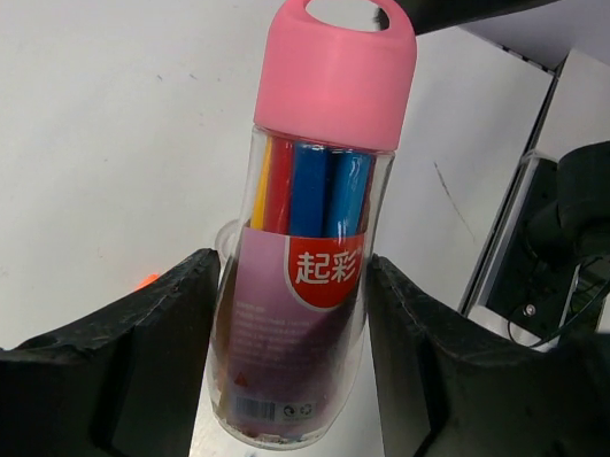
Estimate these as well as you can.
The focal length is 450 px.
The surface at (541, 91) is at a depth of 56.6 cm.
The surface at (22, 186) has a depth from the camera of 43.6 cm.
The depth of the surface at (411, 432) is 8.5 cm.
